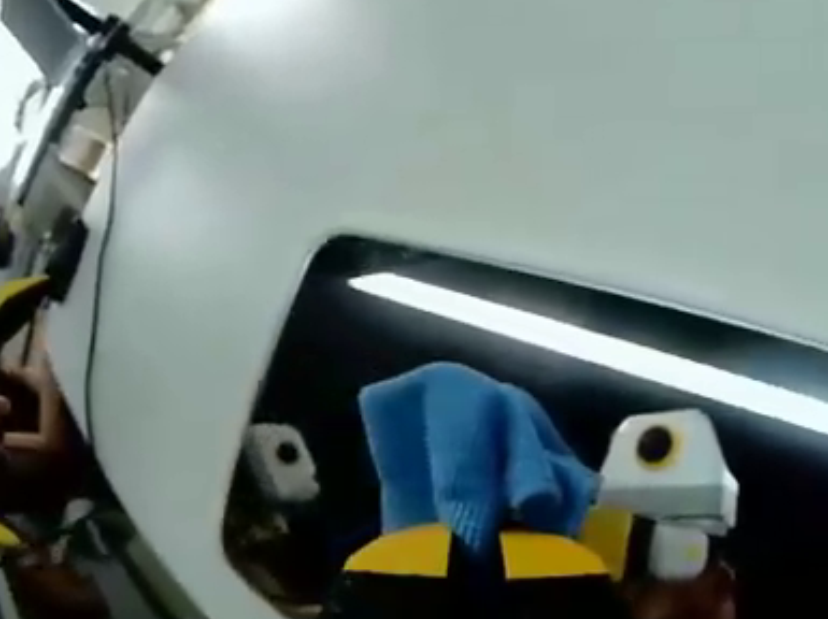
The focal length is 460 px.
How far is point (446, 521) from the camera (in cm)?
10.0
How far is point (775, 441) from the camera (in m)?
0.100
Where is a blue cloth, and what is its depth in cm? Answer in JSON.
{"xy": [469, 456], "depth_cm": 10.7}
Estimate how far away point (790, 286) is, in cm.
11.2
